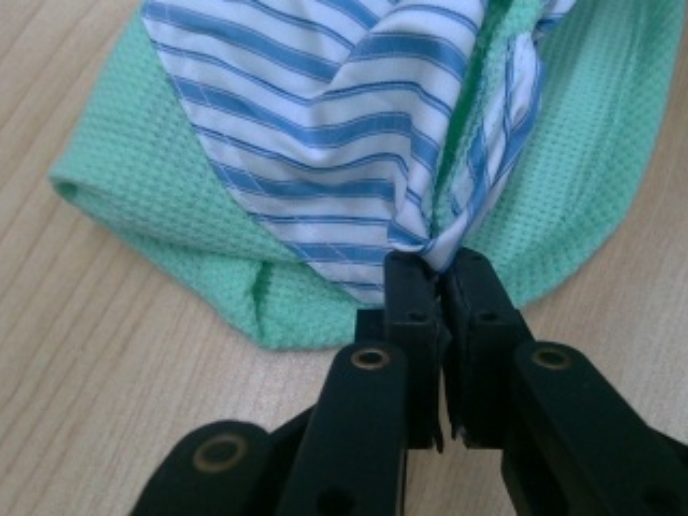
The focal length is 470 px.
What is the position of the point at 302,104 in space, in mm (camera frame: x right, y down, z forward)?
(-9, -35, 109)

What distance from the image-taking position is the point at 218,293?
0.401 ft

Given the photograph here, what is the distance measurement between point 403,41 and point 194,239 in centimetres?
7.0

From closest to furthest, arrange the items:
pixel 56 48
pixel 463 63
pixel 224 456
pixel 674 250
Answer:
1. pixel 224 456
2. pixel 463 63
3. pixel 674 250
4. pixel 56 48

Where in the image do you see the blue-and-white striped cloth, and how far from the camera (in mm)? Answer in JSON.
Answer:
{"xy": [357, 119], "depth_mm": 99}

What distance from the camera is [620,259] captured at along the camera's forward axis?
0.121m

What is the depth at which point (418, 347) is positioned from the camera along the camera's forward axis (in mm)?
76

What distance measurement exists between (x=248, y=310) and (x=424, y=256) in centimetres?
5.0

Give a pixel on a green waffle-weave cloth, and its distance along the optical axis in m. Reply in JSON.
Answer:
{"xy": [145, 194], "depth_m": 0.121}

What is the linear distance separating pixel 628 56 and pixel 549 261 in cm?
7.2

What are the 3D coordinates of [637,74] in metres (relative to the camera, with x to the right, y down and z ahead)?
(0.088, -0.055, 0.132)

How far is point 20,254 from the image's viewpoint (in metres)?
0.132

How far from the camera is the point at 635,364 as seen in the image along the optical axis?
11.4 cm

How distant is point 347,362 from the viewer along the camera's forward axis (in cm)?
7.1

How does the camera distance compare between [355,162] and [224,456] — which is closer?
[224,456]

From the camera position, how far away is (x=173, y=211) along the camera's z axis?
0.398ft

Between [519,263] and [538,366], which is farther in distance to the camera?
[519,263]

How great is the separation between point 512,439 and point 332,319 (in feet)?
0.150

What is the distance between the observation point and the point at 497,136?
95 millimetres
